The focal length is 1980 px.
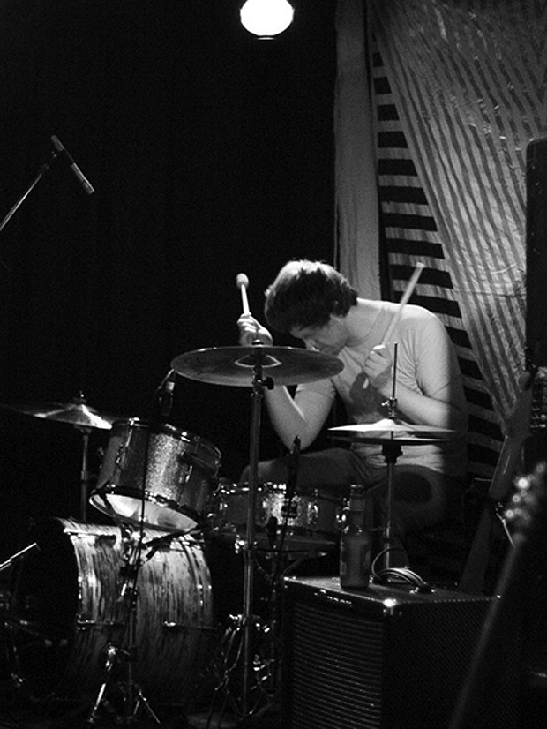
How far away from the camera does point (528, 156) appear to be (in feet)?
16.8

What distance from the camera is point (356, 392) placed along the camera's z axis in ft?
26.6

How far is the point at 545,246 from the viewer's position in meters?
4.92

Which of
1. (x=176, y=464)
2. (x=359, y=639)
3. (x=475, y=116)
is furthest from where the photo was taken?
(x=475, y=116)

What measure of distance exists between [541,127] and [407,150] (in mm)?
1212

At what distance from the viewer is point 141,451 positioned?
6856mm

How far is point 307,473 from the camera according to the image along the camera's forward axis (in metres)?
7.88

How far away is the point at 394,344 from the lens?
7.47 m

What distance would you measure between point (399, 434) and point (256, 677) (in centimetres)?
115

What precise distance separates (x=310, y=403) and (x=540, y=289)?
348 centimetres

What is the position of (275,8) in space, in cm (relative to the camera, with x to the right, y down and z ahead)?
(1, -149, 825)

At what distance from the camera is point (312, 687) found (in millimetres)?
5145

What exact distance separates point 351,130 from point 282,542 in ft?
10.8

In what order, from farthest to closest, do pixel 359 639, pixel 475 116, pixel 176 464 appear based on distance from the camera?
pixel 475 116
pixel 176 464
pixel 359 639

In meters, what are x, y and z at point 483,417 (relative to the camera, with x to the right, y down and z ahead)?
(0.86, 0.22, 8.10)

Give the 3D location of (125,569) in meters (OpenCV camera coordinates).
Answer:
(-0.51, 0.71, 6.79)

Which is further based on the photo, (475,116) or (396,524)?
(475,116)

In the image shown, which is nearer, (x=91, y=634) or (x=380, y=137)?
(x=91, y=634)

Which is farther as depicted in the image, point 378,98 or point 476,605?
point 378,98

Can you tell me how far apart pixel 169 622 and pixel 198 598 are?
0.24m

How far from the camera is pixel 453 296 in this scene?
8391 mm

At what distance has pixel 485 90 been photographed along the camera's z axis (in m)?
8.18

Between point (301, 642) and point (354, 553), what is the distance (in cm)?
32
